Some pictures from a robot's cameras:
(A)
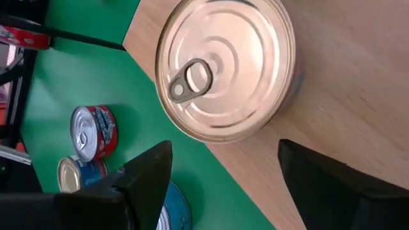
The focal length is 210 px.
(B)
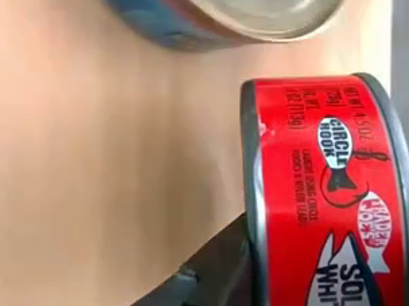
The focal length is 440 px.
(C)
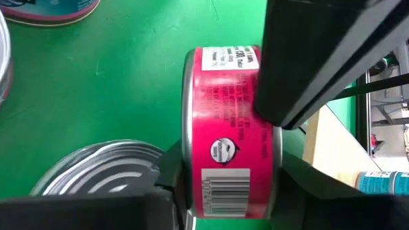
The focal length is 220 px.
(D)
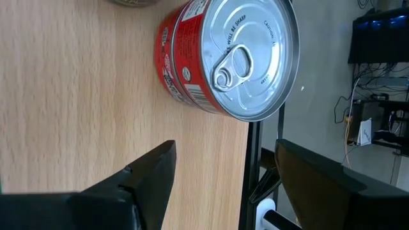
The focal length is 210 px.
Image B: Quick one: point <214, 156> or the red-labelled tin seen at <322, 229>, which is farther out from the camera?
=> My answer is point <214, 156>.
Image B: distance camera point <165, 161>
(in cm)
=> That's 16.4 centimetres.
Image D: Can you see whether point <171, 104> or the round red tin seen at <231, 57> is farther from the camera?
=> My answer is point <171, 104>.
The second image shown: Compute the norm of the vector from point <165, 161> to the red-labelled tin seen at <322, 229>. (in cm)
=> Just about 8.9 centimetres.
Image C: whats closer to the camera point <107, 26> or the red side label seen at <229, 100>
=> Closer: the red side label seen at <229, 100>
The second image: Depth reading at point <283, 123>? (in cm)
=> Roughly 9.4 centimetres from the viewpoint.
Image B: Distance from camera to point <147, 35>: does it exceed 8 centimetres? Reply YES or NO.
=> YES
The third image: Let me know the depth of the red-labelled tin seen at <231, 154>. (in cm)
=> The red-labelled tin seen at <231, 154> sits about 7.5 centimetres away.
